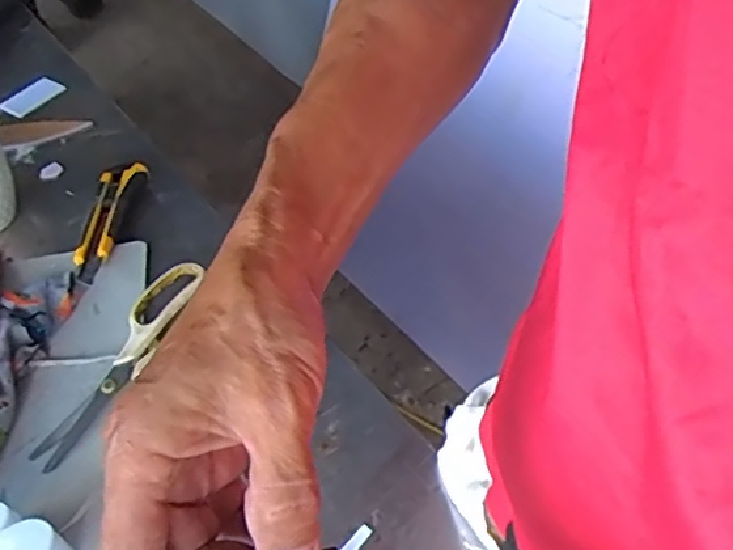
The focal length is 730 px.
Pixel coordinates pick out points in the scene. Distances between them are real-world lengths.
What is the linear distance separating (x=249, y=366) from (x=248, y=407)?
1.4 cm

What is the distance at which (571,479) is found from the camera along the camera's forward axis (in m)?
0.275

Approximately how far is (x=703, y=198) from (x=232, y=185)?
5.808ft

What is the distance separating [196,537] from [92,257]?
0.409 meters

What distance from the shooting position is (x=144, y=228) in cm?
66.0

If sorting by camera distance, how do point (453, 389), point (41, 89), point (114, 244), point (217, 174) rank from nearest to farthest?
point (114, 244), point (41, 89), point (453, 389), point (217, 174)

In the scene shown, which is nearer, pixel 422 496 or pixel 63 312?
pixel 422 496

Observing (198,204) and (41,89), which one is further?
(41,89)

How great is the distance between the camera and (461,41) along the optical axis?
0.367 metres

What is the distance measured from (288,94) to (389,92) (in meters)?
1.917

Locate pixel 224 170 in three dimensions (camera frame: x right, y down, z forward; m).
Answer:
(-0.377, -0.276, 1.929)

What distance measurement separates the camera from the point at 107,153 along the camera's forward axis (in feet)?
2.450

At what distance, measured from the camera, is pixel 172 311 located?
0.573m

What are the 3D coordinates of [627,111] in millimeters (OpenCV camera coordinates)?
(87, -55, 251)

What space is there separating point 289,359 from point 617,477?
0.395 feet

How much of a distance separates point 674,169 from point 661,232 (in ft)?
0.064

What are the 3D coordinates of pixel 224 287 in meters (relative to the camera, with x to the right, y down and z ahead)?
(-0.051, 0.004, 0.262)

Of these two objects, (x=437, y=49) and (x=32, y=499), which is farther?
(x=32, y=499)

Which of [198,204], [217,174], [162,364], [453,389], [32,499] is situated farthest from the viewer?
[217,174]

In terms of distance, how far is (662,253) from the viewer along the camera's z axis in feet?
0.728

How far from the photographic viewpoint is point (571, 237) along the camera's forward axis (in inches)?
10.91

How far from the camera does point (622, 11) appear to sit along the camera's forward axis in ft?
0.788

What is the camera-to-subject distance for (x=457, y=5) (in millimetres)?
366
